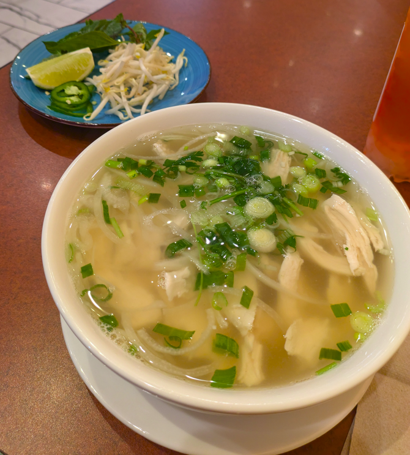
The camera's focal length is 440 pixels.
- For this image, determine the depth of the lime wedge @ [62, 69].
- 36.6 cm.
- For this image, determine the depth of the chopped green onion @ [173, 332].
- 21.8 cm.
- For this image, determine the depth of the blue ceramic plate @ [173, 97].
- 37.3 cm.
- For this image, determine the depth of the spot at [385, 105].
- 29.2 cm.
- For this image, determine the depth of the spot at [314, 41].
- 45.4 cm.
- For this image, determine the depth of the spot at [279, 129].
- 28.7 cm.
